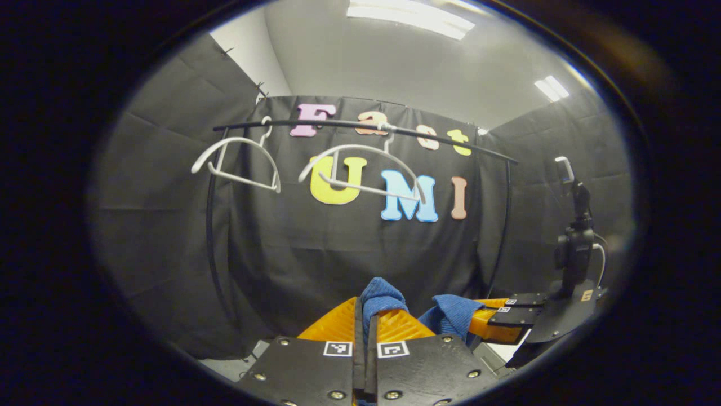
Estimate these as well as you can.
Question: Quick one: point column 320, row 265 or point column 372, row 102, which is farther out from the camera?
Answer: point column 372, row 102

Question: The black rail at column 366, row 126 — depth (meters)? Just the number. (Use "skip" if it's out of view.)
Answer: 0.390

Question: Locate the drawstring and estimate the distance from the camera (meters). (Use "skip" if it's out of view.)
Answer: skip

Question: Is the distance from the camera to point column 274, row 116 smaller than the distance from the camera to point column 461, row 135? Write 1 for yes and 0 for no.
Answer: 1

